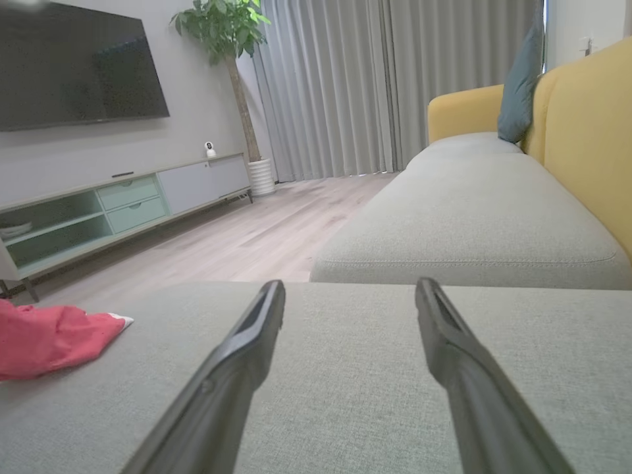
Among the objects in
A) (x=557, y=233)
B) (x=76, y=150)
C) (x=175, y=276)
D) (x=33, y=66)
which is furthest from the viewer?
(x=76, y=150)

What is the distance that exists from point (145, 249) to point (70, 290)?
0.583 metres

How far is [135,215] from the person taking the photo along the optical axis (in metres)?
2.292

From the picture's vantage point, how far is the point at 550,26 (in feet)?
8.405

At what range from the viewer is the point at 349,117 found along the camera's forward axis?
3.809m

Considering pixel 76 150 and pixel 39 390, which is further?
pixel 76 150

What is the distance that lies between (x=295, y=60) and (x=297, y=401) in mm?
4199

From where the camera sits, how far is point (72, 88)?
2.247 m

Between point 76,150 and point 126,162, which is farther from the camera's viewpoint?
point 126,162

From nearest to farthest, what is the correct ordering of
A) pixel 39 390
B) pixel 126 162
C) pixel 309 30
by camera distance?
1. pixel 39 390
2. pixel 126 162
3. pixel 309 30

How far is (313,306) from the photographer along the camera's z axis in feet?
1.278

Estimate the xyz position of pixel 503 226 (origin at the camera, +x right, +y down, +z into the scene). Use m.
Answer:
(0.342, -0.021, 0.564)

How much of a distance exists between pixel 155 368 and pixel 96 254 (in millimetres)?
2621

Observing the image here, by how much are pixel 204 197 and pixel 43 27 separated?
4.565ft

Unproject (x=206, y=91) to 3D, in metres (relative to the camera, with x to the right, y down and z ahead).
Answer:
(-1.060, -1.415, 3.370)

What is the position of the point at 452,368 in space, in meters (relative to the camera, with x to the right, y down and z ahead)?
(0.033, 0.032, 0.074)

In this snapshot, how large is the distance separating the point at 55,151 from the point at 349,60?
281.5cm

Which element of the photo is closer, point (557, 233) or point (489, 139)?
point (557, 233)

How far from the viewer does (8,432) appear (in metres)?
0.291

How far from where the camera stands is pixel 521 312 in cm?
29.3

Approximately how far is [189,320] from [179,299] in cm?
9.9

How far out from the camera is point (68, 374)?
359 mm

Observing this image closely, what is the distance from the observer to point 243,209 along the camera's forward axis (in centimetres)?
312.0
